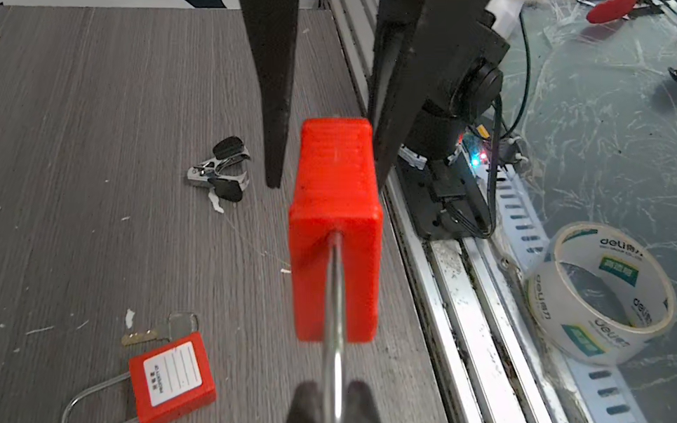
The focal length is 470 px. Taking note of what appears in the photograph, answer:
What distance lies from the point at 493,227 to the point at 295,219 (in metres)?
0.342

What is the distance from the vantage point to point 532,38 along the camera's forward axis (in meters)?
0.608

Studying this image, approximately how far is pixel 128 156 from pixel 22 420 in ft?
0.670

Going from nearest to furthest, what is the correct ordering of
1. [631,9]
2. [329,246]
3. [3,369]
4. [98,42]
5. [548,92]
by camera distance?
[329,246], [3,369], [98,42], [548,92], [631,9]

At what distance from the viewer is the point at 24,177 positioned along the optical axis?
1.290 ft

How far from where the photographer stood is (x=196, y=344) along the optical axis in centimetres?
31.7

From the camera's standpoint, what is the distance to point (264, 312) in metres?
0.358

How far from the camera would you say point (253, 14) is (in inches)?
4.90

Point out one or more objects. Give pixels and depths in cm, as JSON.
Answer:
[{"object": "red padlock", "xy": [335, 252], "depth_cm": 10.0}]

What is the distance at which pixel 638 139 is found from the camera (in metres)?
0.518

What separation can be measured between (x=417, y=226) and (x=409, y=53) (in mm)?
290

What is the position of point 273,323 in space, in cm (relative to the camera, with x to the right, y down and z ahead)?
(-4.7, 7.3, 35.5)

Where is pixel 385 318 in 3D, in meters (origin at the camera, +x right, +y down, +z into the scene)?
(0.036, 0.072, 0.370)

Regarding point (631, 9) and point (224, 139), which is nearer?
point (224, 139)

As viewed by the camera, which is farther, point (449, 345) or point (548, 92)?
point (548, 92)

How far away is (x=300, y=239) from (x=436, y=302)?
29.6cm

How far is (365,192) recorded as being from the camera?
10.6 centimetres

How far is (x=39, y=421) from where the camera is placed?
29.9 centimetres
